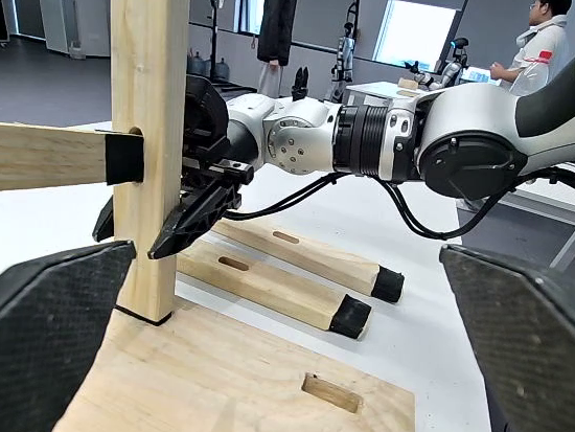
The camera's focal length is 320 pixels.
I want the one farther from the camera, the spot at pixel [551, 106] or the spot at pixel [167, 411]. Of the spot at pixel [551, 106] and the spot at pixel [167, 411], the camera is farther from the spot at pixel [551, 106].
What distance separates the spot at pixel [89, 155] from the camera? The depth of the spot at pixel [89, 155] is 173 mm.
Report the depth value at the spot at pixel [95, 405]. The depth at the spot at pixel [95, 405] is 166 mm.
As seen in the photo, which lies farther from the camera: the spot at pixel [105, 402] or the spot at pixel [154, 204]? Of the spot at pixel [105, 402] and the spot at pixel [154, 204], the one with the larger depth is the spot at pixel [154, 204].
